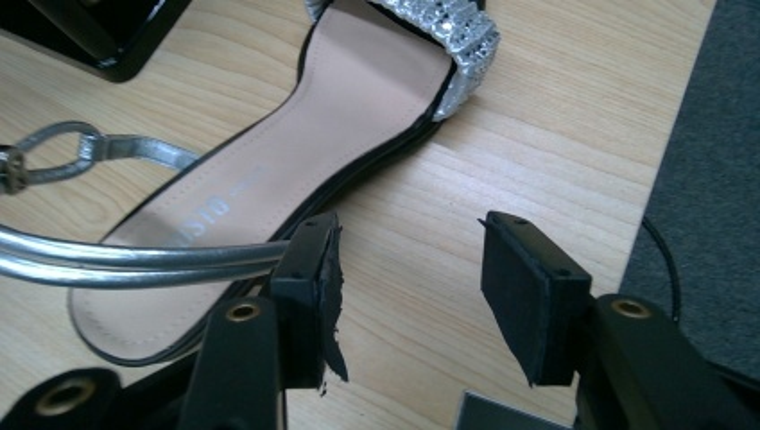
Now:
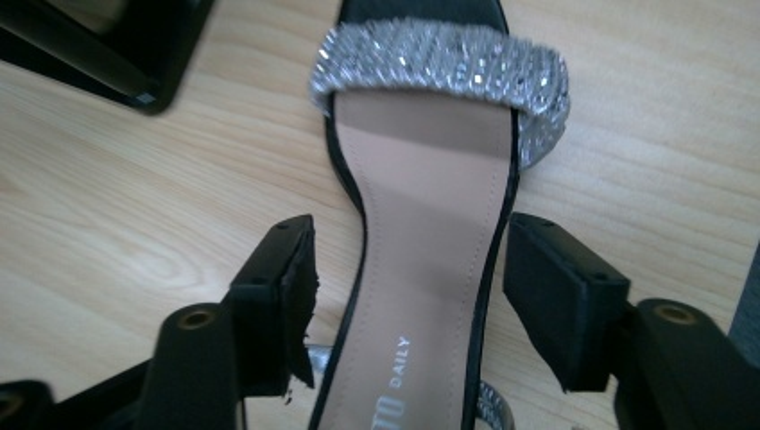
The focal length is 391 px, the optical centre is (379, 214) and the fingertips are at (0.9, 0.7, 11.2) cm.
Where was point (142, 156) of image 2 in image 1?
[98, 115]
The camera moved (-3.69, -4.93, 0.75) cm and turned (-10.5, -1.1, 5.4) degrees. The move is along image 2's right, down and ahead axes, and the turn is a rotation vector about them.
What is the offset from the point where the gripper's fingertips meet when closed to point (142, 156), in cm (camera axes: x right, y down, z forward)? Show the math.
Match in image 1: (98, 115)
Lens distortion: small
With the camera's turn undone = (98, 115) rotated by (10.5, 1.1, -5.4) degrees = (81, 65)
Shift in y = 65 - 156 = -91 px
Pixels from centre = 65 - 214 = -149 px
Depth = (focal length * move down - pixels from centre * move ahead) / shift = (391 * (-4.93) - (-149) * 0.75) / (-91) = (-1927.63 - (-111.75)) / (-91) = -1815.88 / (-91) = 20.0 cm
Right of the camera = (x - centre x) * depth / focal length = (142 - 379) * 20.0 / 391 = -12.1 cm
Down from the camera = (y - centre y) * depth / focal length = (156 - 214) * 20.0 / 391 = -3.0 cm
Offset = (right, down, depth) - fingertips = (-12.1, -3.0, 20.0) - (0.9, 0.7, 11.2) = (-13.0, -3.7, 8.8) cm
Between the fingers? no
